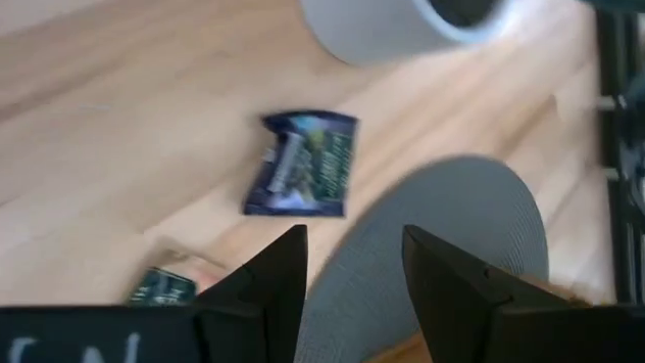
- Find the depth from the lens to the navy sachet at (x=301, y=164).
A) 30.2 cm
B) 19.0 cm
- B
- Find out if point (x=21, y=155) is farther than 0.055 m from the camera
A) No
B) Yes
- B
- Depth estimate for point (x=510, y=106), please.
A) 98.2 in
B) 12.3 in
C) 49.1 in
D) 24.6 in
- B
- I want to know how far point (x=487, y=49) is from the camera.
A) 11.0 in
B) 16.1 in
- A
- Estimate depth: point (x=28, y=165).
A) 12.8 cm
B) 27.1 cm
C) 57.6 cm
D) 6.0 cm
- A
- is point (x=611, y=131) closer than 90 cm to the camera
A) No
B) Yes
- B
